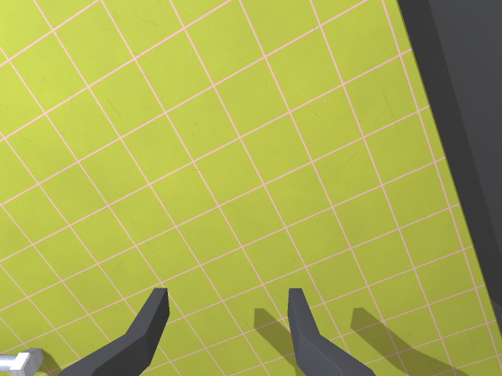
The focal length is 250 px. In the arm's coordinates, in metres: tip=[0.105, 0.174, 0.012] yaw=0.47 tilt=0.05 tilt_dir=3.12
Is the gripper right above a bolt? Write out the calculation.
Bolt: pixel (22, 362)
Spot straight below the gripper: (236, 253)
Error right in the image ≈ -0.166 m
Error up in the image ≈ -0.090 m
Image right, in the arm's axes = (cos(yaw), sin(yaw)) = (cos(0.47), sin(0.47)) = (0.892, 0.453)
Image up, in the arm's axes = (-sin(yaw), cos(yaw)) = (-0.453, 0.892)
Move = error right · image right + error up · image up = -0.166 · (0.892, 0.453) + (-0.090) · (-0.453, 0.892) = (-0.107, -0.155) m
Target = tip + move = (0.105, 0.174) + (-0.107, -0.155) = (-0.002, 0.019) m
Distance to move = √((-0.107)² + (-0.155)²) = 0.188 m
Lined up (within 0.02 m)? 0.188 ≥ 0.02, so no
